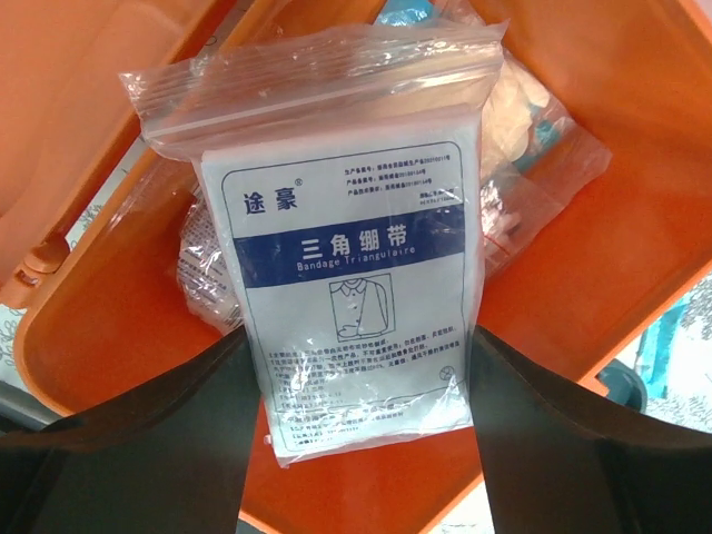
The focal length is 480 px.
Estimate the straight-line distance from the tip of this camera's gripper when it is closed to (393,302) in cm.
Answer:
3.0

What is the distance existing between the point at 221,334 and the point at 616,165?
0.214m

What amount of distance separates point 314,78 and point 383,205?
3.3cm

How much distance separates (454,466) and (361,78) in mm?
160

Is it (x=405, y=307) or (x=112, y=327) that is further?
(x=112, y=327)

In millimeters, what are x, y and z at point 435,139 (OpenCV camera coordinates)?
(18, -29, 110)

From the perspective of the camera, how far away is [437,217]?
0.383ft

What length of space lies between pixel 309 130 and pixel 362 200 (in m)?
0.020

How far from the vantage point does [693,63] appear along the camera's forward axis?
143 millimetres

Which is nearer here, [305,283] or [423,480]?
[305,283]

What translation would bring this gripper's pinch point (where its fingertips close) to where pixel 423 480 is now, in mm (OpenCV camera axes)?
(26, 72, 55)

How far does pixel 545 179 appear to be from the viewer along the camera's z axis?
0.813ft

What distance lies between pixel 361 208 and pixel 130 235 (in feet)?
0.348

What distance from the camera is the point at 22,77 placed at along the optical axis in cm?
19.2

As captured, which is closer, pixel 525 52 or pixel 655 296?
pixel 655 296

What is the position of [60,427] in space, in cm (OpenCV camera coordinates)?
(-4.4, 2.4, 7.2)

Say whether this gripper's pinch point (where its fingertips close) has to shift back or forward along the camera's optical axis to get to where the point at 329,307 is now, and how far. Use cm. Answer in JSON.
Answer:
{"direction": "back", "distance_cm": 2.8}

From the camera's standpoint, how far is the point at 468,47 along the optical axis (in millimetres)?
111

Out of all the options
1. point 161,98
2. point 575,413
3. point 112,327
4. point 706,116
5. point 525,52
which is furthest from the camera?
point 525,52

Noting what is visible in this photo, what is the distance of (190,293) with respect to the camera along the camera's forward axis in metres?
0.236

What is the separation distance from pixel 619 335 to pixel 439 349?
0.239 ft

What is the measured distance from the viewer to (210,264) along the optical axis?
0.760 ft

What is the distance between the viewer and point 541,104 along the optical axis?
0.787 feet

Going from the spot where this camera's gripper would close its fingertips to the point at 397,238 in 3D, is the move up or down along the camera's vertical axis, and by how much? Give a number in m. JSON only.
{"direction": "up", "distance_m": 0.027}

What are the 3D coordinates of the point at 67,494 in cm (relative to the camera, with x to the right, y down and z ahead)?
(-3.2, 2.5, 5.3)

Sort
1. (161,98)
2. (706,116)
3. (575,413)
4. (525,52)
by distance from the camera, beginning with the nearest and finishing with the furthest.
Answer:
(575,413) → (161,98) → (706,116) → (525,52)

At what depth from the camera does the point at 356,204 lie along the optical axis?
0.367 ft
